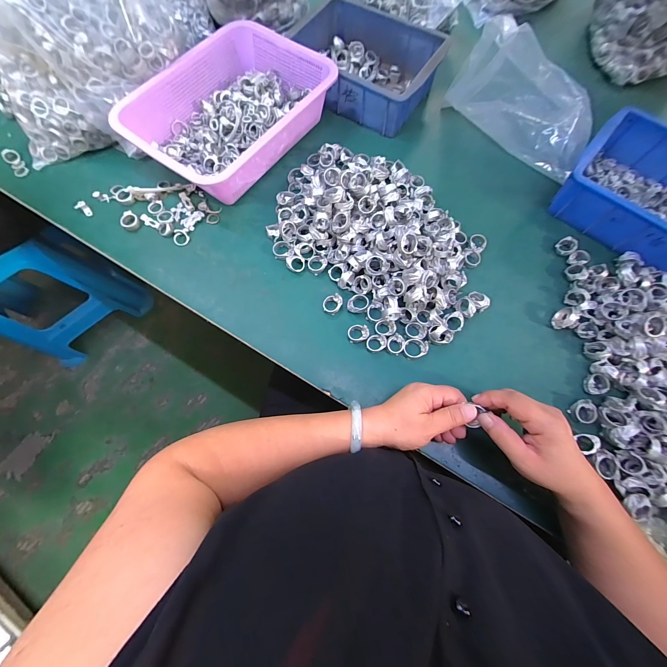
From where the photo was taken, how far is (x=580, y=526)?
0.914 ft

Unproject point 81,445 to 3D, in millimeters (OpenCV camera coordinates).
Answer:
(-901, 398, 1027)

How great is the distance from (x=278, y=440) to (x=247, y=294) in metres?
0.216

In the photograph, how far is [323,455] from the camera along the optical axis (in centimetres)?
29.2

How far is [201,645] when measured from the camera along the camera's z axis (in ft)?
0.421

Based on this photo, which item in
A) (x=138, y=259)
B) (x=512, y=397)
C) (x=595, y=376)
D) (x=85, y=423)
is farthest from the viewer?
(x=85, y=423)

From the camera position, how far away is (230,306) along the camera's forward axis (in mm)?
407

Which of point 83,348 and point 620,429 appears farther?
point 83,348

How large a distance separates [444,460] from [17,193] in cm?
75.5

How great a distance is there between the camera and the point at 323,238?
41.8 cm

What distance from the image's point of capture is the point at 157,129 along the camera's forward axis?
0.464 metres

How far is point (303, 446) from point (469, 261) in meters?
0.346

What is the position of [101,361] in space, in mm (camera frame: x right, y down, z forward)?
(-898, 109, 1115)

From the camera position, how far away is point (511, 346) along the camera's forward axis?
39.0cm

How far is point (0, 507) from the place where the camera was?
3.159ft

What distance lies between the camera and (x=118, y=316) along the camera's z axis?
118.7cm

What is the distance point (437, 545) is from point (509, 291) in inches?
14.20

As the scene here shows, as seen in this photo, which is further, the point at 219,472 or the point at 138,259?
the point at 138,259

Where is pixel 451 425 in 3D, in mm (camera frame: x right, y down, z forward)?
(120, 93, 294)

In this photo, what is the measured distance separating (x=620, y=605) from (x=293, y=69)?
797 millimetres

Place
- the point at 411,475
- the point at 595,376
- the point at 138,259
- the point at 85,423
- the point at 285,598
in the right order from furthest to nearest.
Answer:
the point at 85,423 → the point at 138,259 → the point at 595,376 → the point at 411,475 → the point at 285,598

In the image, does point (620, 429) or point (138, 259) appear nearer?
point (620, 429)

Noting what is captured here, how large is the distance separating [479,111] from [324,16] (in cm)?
33.5
